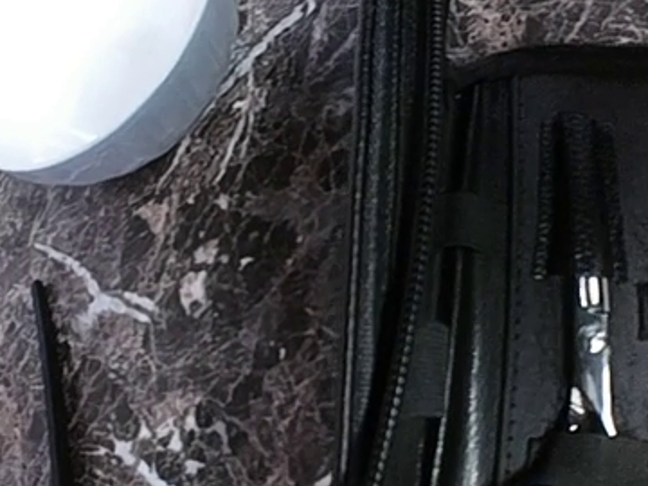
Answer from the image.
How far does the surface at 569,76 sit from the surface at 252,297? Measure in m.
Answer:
~0.135 metres
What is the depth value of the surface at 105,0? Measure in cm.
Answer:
~18.5 centimetres
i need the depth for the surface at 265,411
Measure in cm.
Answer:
~20.5 centimetres
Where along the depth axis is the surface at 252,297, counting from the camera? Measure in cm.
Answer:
~21.6 centimetres
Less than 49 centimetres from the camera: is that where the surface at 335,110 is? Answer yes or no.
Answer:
yes
